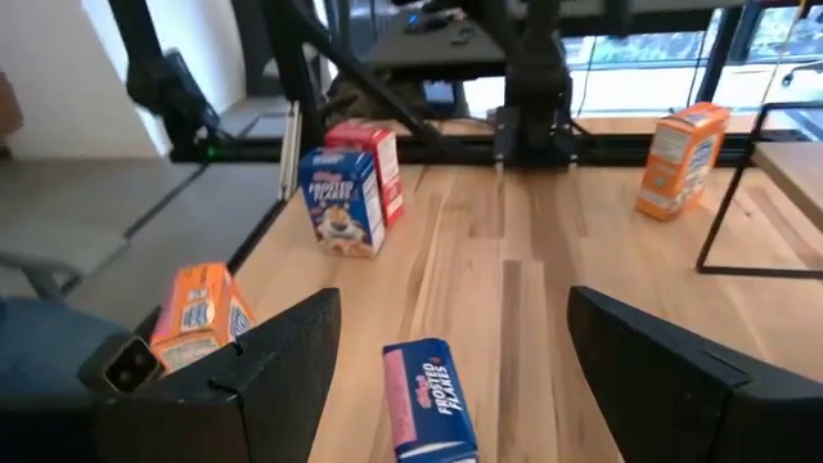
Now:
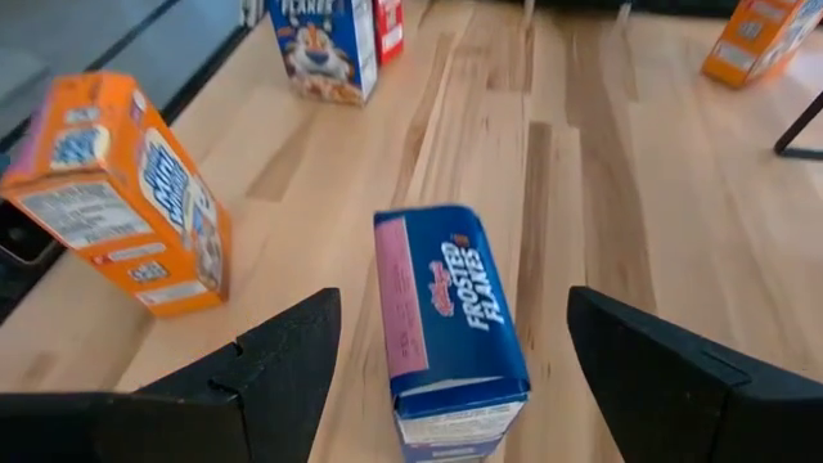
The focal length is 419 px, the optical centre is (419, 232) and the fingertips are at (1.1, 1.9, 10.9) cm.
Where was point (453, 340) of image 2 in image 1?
[431, 421]
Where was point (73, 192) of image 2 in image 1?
[192, 345]
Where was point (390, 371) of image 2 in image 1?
[394, 443]
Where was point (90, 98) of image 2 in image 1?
[201, 281]
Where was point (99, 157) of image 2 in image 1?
[209, 321]
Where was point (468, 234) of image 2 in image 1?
[440, 357]
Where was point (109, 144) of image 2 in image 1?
[214, 312]
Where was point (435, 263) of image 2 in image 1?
[419, 376]
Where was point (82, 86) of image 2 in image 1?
[196, 274]
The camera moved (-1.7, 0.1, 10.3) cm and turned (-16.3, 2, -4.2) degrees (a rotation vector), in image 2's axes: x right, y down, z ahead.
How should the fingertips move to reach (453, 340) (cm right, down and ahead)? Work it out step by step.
Same point in image 1: (431, 421)
Lens distortion: small
Without the rotation = (431, 421) rotated by (16.3, -2, 4.2) degrees = (407, 291)
Parallax in y = 291 - 340 = -49 px
Pixels from centre = 291 - 232 = 59 px
Depth = (focal length * move down - pixels from centre * move ahead) / parallax = (419 * 0.1 - 59 * 10.3) / (-49) = (41.9 - 607.7) / (-49) = -565.8 / (-49) = 11.5 cm
Right of the camera = (x - centre x) * depth / focal length = (453 - 419) * 11.5 / 419 = 0.9 cm
Down from the camera = (y - centre y) * depth / focal length = (340 - 232) * 11.5 / 419 = 3.0 cm
Offset = (right, down, depth) - fingertips = (0.9, 3.0, 11.5) - (1.1, 1.9, 10.9) = (-0.2, 1.1, 0.6) cm
Would the fingertips close on that exact spot? maybe
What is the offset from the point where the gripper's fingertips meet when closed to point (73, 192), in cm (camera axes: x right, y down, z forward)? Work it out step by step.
Same point in image 1: (192, 345)
Lens distortion: small
Without the rotation = (192, 345) rotated by (16.3, -2, 4.2) degrees = (176, 207)
Parallax in x = 176 - 73 = 103 px
Pixels from centre = 176 - 419 = -243 px
Depth = (focal length * move right - pixels from centre * move ahead) / parallax = (419 * (-1.7) - (-243) * 10.3) / 103 = (-712.3 - (-2502.9)) / 103 = 1790.6 / 103 = 17.4 cm
Right of the camera: about -14.6 cm
Down from the camera: about -1.7 cm
Offset = (right, down, depth) - fingertips = (-14.6, -1.7, 17.4) - (1.1, 1.9, 10.9) = (-15.7, -3.6, 6.5) cm
Would the fingertips close on that exact spot? no
